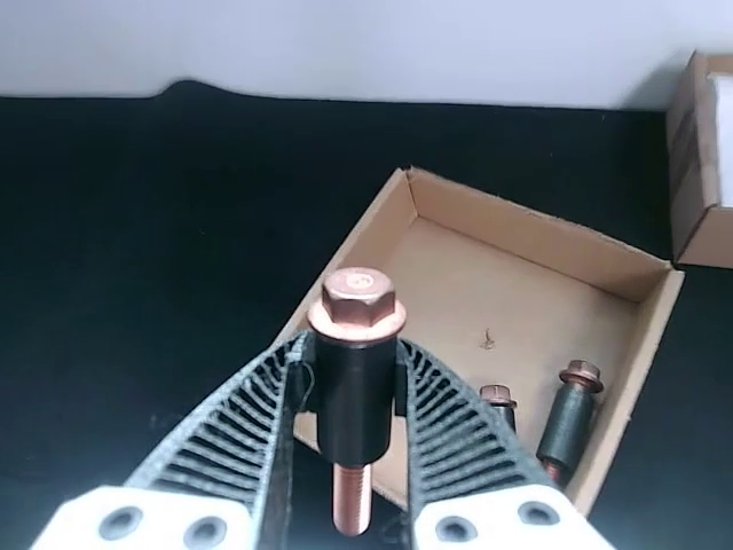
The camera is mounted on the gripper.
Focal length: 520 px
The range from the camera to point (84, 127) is 449 millimeters.
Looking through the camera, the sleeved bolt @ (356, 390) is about 122 millimeters away.
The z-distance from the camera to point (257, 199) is 371 millimeters.
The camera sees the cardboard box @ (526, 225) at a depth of 279 millimeters.
